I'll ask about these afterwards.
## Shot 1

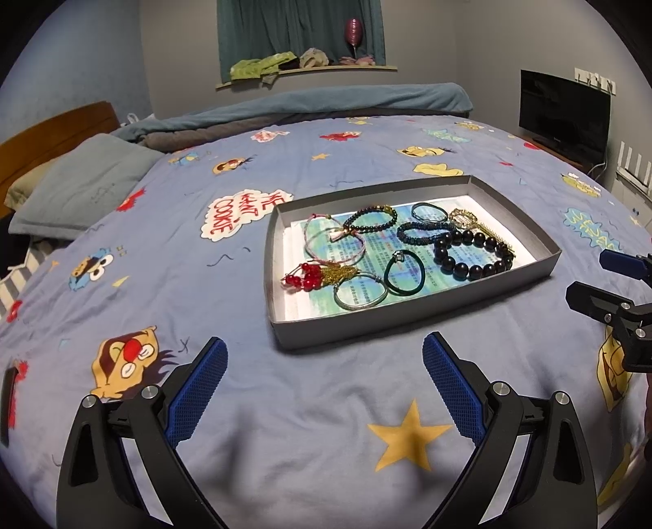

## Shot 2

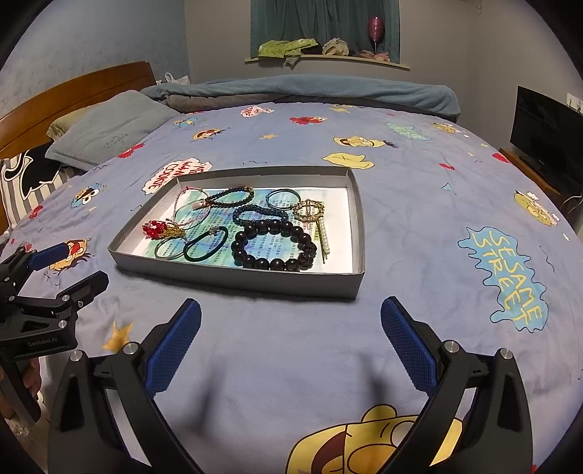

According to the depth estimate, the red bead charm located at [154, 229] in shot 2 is 11 inches from the camera.
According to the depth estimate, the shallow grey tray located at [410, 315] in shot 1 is 7 inches from the camera.
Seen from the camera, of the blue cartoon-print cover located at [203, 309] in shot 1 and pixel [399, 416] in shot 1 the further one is the blue cartoon-print cover located at [203, 309] in shot 1.
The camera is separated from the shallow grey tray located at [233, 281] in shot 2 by 7 inches.
